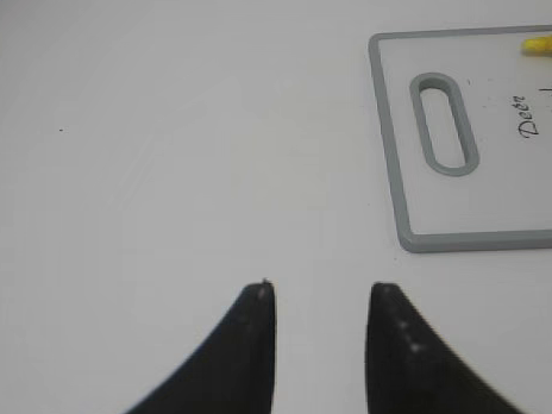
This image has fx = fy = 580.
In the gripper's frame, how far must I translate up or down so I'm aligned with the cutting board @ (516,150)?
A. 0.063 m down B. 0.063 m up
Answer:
A
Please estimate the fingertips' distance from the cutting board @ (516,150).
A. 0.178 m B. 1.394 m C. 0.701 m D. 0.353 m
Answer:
D
